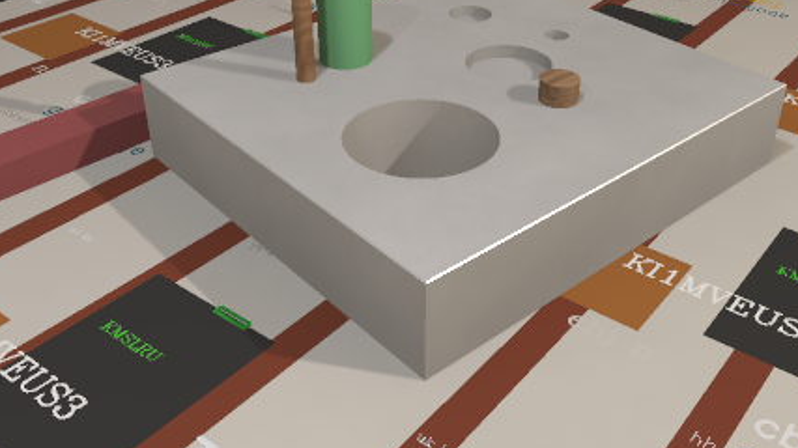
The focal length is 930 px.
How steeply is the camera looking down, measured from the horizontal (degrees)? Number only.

35

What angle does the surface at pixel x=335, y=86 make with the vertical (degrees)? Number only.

90

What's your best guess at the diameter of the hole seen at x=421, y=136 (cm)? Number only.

5

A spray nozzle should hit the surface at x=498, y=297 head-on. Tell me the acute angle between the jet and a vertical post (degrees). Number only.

90

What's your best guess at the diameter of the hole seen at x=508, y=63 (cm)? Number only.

3

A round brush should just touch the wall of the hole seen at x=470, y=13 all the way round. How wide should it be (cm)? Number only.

2

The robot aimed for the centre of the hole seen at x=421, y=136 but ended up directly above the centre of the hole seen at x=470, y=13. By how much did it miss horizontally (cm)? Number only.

11

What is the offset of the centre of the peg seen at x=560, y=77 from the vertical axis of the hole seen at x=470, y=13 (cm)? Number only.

9

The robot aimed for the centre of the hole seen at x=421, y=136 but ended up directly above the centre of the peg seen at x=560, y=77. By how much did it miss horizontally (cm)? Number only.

6

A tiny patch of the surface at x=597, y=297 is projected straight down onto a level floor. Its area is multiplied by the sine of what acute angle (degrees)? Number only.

90

